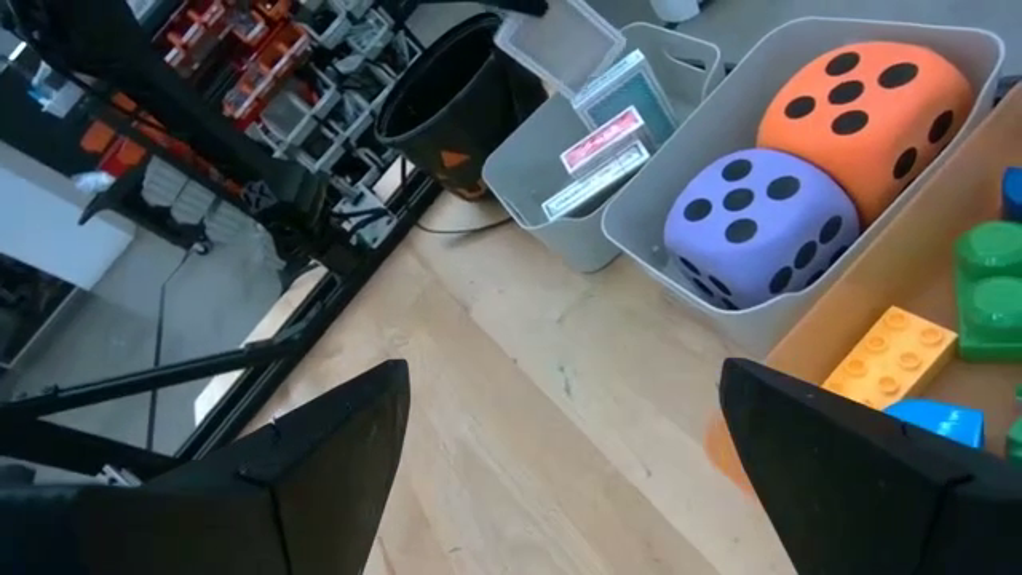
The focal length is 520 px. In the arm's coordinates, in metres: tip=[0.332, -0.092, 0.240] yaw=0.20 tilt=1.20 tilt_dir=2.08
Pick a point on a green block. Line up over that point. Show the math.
Green block: at (989, 262)
Going straight down, the gripper lands: below the image
Gap right in the image ≈ 0.122 m
Gap up in the image ≈ 0.113 m
Image right, in the arm's axes = (cos(yaw), sin(yaw)) = (cos(0.20), sin(0.20)) = (0.980, 0.199)
Image up, in the arm's axes = (-sin(yaw), cos(yaw)) = (-0.199, 0.980)
Move = gap right × image right + gap up × image up = 0.122 × (0.980, 0.199) + 0.113 × (-0.199, 0.980) = (0.097, 0.135) m
Target = tip + move = (0.332, -0.092) + (0.097, 0.135) = (0.429, 0.043) m
Length of the move = √(0.097² + 0.135²) = 0.166 m
Lined up before moving (within 0.02 m)? 0.166 ≥ 0.02, so no
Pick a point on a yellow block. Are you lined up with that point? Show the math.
Yellow block: at (895, 355)
Going straight down, the gripper lands: below the image
Gap right in the image ≈ 0.070 m
Gap up in the image ≈ 0.090 m
Image right, in the arm's axes = (cos(yaw), sin(yaw)) = (cos(0.20), sin(0.20)) = (0.980, 0.199)
Image up, in the arm's axes = (-sin(yaw), cos(yaw)) = (-0.199, 0.980)
Move = gap right × image right + gap up × image up = 0.070 × (0.980, 0.199) + 0.090 × (-0.199, 0.980) = (0.051, 0.102) m
Target = tip + move = (0.332, -0.092) + (0.051, 0.102) = (0.383, 0.010) m
Length of the move = √(0.051² + 0.102²) = 0.114 m
Lined up (within 0.02 m)? 0.114 ≥ 0.02, so no
